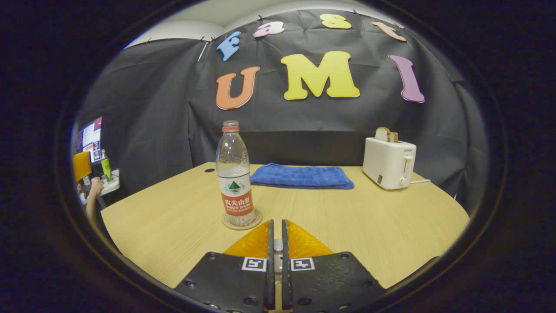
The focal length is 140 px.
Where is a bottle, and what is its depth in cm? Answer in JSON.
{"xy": [232, 157], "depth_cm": 21.5}
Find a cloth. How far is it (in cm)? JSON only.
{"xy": [275, 175], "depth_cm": 49.9}
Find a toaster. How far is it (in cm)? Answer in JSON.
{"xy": [388, 161], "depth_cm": 34.2}
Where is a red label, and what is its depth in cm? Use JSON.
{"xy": [238, 204], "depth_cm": 24.5}
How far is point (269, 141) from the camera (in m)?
0.739
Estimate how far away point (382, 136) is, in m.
0.405
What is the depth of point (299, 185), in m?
0.456
